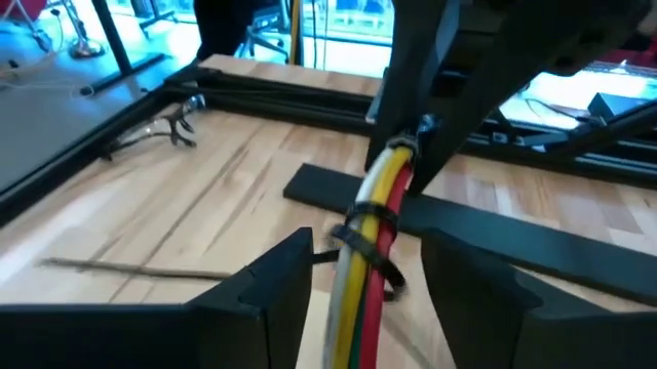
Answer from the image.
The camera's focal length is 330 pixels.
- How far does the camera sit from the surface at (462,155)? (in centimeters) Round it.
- 40 cm from the camera.
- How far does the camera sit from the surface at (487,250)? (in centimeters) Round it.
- 28 cm from the camera.
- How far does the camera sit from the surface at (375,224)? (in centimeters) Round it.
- 10 cm from the camera.
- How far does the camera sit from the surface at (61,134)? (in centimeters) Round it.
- 185 cm from the camera.
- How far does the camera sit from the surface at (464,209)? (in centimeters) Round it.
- 32 cm from the camera.
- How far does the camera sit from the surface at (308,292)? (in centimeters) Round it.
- 9 cm from the camera.
